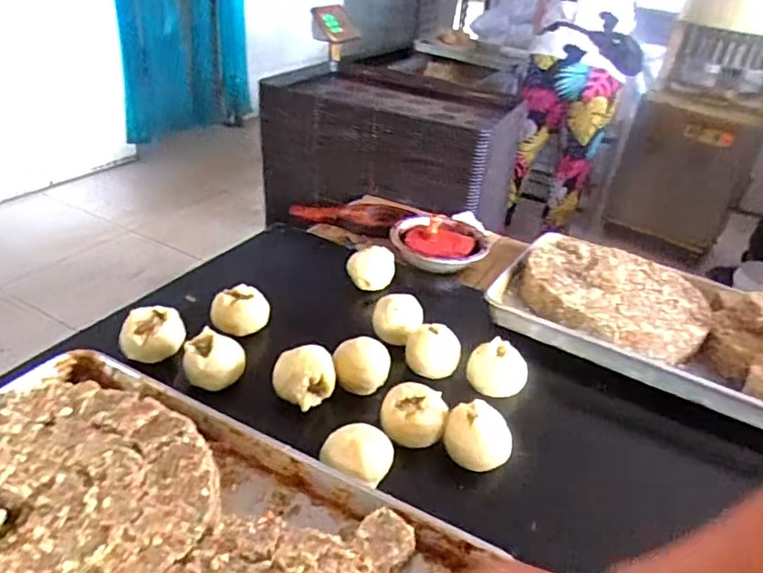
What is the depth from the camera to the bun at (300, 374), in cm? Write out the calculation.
Opposite edges: (304, 345), (304, 412)
Physical span across the view ≈ 8.6 cm
Span in the image = 412 - 345 = 67 px
Focal length ≈ 590 px
Depth = focal length × physical span / span in the image = 590 × 8.6 / 67 = 75.7 cm
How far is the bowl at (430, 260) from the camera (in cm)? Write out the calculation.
Opposite edges: (389, 236), (489, 250)
Physical span across the view ≈ 19.5 cm
Span in the image = √((489 - 389)² + (250 - 236)²) = 101 px
Depth = focal length × physical span / span in the image = 590 × 19.5 / 101 = 113.9 cm
